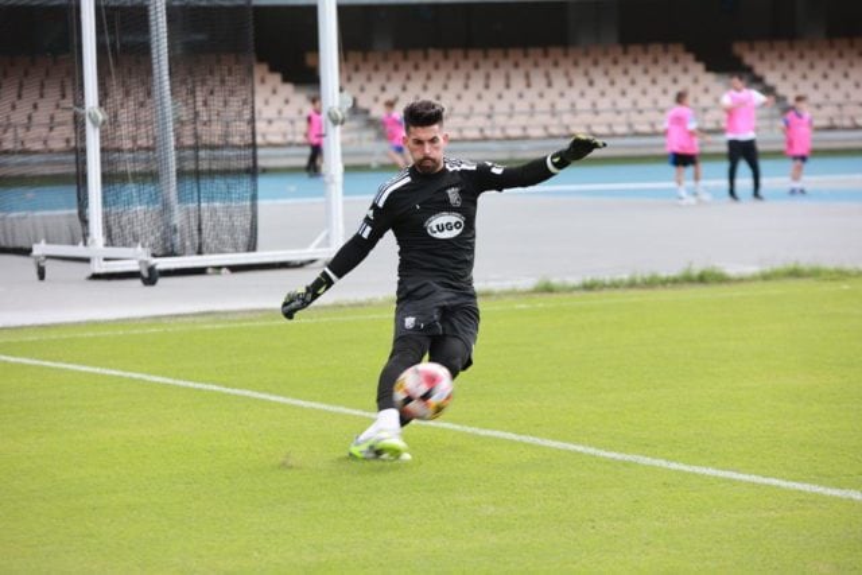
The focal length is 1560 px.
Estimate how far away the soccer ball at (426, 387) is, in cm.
774.2
